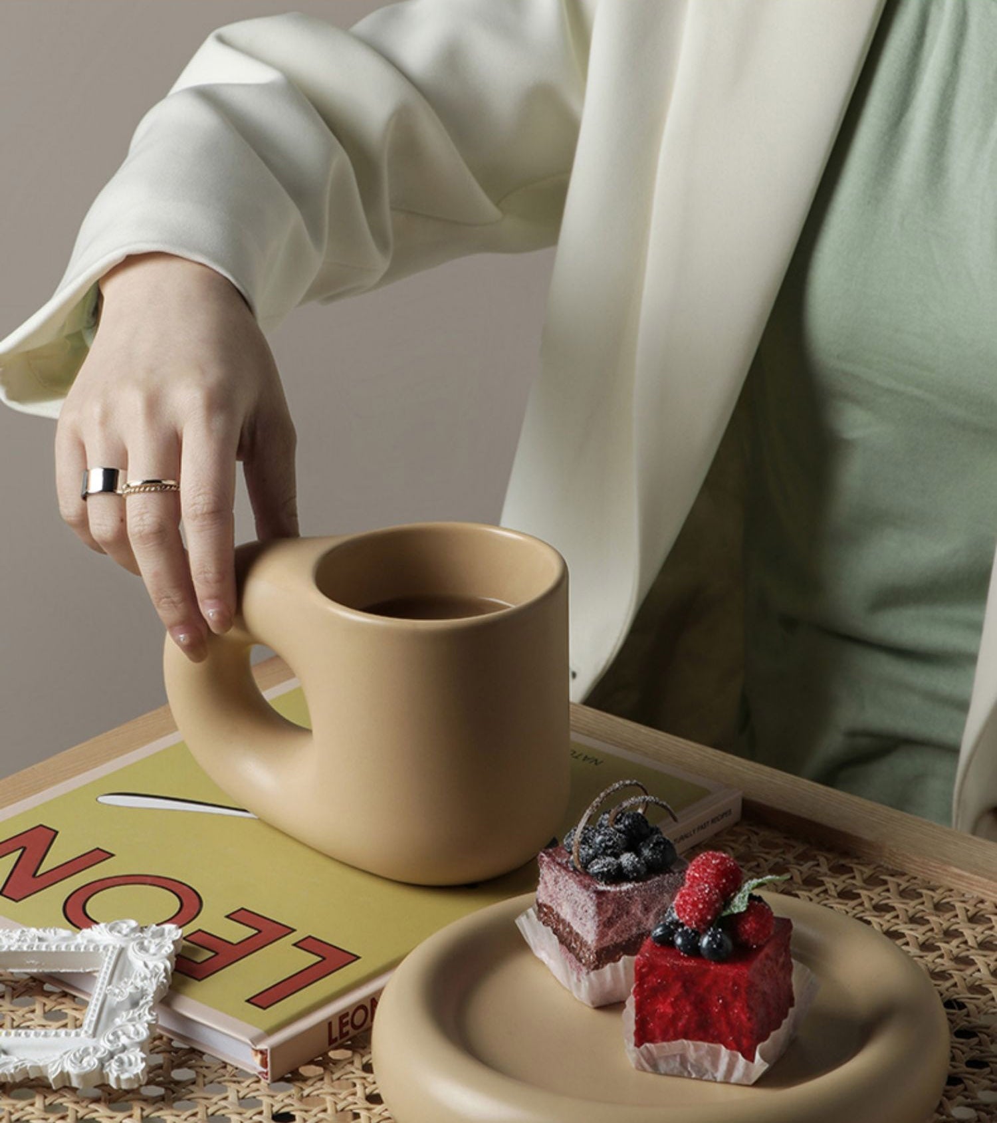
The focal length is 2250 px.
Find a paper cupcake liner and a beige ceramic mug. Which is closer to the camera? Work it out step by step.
Paper cupcake liner: pixel (718, 1054), depth ≈ 62.6 cm
Beige ceramic mug: pixel (393, 697), depth ≈ 70.5 cm
Compare the depths: 62.6 < 70.5
Answer: paper cupcake liner
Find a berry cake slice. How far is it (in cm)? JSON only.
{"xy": [602, 897], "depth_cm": 65.4}
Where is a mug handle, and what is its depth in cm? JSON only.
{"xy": [234, 693], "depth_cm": 77.5}
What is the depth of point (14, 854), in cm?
76.3
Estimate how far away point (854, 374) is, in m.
0.976
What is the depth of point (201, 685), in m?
0.768
